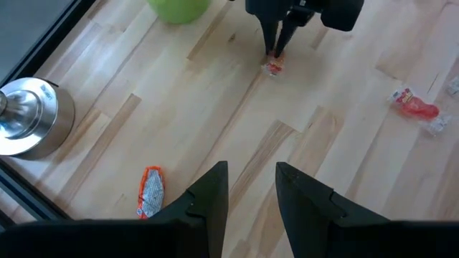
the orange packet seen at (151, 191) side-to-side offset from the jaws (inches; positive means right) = -4.7
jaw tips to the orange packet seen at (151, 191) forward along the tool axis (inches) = 6.6
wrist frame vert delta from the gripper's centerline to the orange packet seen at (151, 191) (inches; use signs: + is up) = -5.0
